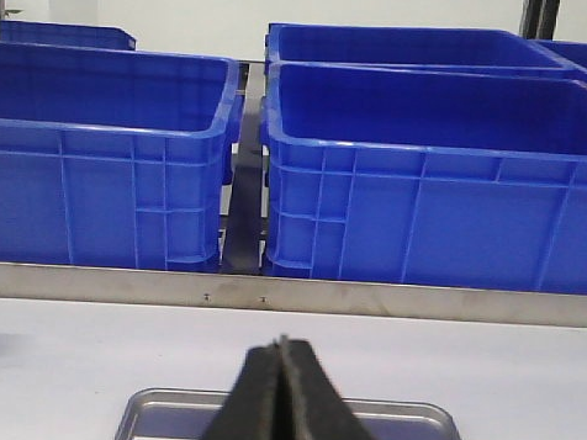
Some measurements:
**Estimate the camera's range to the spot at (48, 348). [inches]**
I'd say 19.8in.

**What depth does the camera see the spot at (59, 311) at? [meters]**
About 0.564m from the camera.

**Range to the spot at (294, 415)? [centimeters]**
Approximately 8.7cm.

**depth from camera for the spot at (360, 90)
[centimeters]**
The spot at (360, 90) sits about 77.3cm away.

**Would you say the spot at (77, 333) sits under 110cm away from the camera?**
yes

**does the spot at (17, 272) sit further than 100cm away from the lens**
no

